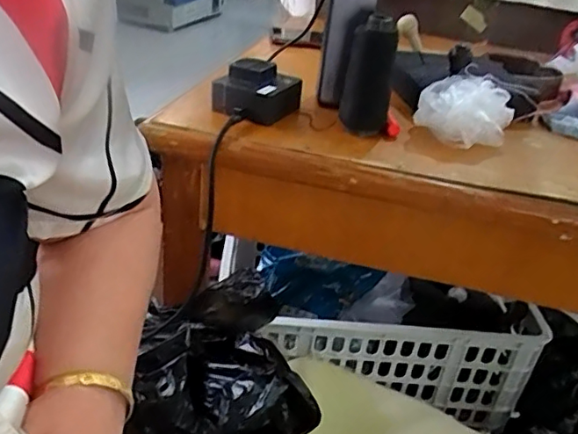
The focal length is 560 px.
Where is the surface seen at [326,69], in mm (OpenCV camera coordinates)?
(41, -163, 621)

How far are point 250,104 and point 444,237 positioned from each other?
233 mm

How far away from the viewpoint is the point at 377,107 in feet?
1.849

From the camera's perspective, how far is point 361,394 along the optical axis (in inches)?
31.96

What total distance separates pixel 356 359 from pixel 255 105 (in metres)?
0.438

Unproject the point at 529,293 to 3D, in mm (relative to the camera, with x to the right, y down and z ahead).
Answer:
(234, 75, 543)

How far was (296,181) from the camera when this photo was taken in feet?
1.728

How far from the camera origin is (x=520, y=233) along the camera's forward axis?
1.648 ft

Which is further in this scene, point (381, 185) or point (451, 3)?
point (451, 3)

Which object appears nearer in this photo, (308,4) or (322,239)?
(322,239)

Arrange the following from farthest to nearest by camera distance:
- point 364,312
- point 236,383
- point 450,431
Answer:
point 364,312 > point 450,431 > point 236,383

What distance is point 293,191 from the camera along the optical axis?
55.0 cm

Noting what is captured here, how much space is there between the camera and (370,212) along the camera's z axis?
1.782ft

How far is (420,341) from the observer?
0.808m

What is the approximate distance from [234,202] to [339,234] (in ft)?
0.366

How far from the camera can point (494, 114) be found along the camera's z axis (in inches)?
22.76

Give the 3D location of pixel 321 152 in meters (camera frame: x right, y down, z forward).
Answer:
(0.031, -0.061, 0.532)

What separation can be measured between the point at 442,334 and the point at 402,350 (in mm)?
64

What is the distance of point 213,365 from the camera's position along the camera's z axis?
0.584 metres

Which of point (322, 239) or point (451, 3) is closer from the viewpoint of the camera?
point (322, 239)

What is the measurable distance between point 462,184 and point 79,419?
36.0 cm

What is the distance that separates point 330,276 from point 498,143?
1.186ft

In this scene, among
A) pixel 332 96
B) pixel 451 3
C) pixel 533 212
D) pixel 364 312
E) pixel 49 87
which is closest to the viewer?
pixel 49 87
